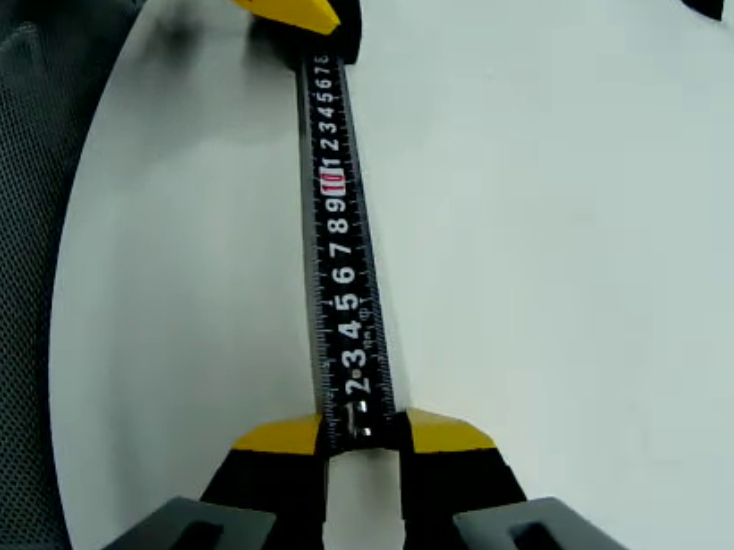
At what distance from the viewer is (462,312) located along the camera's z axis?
0.141m

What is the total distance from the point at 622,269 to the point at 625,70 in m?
0.149

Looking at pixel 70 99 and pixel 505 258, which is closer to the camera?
pixel 505 258

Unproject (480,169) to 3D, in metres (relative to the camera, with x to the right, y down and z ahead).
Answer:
(0.051, -0.046, 0.160)

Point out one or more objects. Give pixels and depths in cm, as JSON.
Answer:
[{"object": "blade", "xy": [341, 246], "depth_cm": 13.7}]

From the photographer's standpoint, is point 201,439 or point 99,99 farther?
point 99,99

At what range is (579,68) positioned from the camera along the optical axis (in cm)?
18.1

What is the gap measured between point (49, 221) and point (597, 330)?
291 millimetres

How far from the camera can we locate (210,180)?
16.3 centimetres

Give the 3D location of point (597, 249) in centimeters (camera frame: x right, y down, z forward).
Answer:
(10.2, -0.9, 14.6)

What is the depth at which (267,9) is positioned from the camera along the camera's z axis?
13.2 centimetres

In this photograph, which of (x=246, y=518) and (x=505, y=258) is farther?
(x=505, y=258)

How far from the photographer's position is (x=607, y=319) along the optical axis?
0.137 metres

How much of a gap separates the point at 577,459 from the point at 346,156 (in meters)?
0.155

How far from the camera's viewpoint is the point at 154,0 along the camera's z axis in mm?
226

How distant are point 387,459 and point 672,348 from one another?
13.5cm

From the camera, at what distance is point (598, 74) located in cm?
18.0

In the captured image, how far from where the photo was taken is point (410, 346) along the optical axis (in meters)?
0.138
